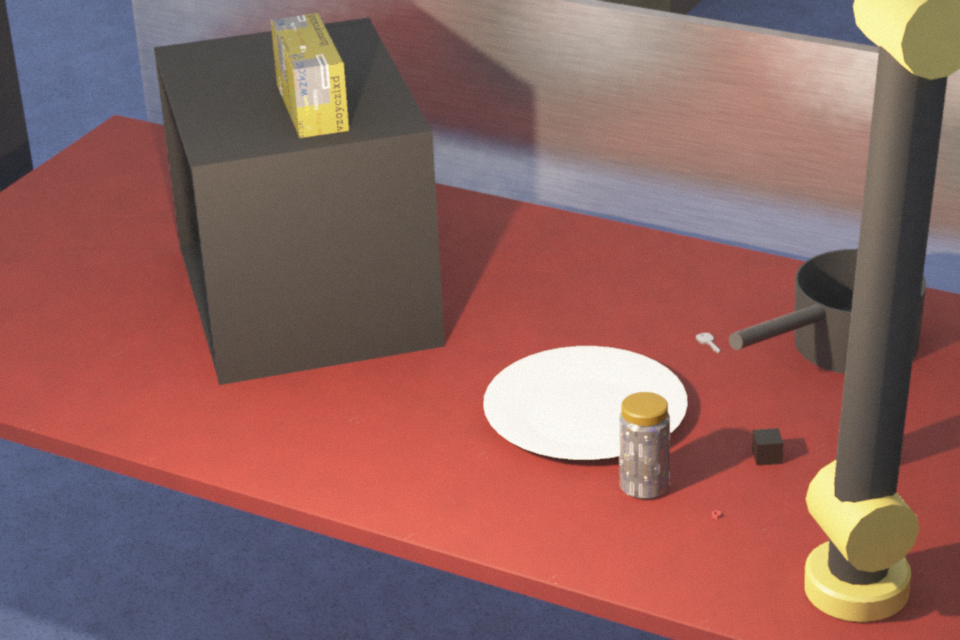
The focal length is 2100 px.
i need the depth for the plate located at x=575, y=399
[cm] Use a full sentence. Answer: The plate located at x=575, y=399 sits 272 centimeters from the camera.
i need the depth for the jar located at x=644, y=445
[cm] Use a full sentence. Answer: The distance between the lens and the jar located at x=644, y=445 is 249 centimeters.
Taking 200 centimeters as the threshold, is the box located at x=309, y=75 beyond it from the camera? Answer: Yep.
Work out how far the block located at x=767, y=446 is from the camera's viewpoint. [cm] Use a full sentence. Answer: The distance between the lens and the block located at x=767, y=446 is 257 centimeters.
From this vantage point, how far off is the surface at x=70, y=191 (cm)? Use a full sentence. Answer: The distance from the camera to the surface at x=70, y=191 is 328 centimeters.
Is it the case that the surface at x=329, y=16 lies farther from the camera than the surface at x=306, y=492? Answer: Yep.
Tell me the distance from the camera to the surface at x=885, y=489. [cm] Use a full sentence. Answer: The camera sees the surface at x=885, y=489 at a depth of 226 centimeters.
